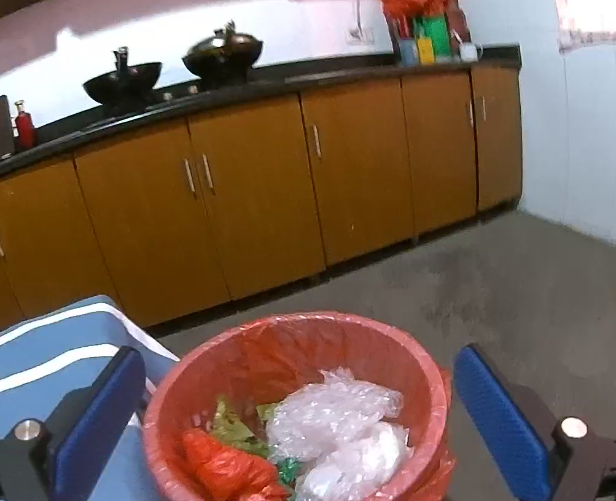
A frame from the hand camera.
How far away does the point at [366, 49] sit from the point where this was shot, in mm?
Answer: 1753 mm
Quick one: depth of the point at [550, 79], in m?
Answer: 1.324 m
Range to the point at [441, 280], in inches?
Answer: 53.0 in
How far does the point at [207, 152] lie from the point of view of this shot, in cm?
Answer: 112.7 cm
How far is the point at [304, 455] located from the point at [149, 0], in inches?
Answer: 70.2 in
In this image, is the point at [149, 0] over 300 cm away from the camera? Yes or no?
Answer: no
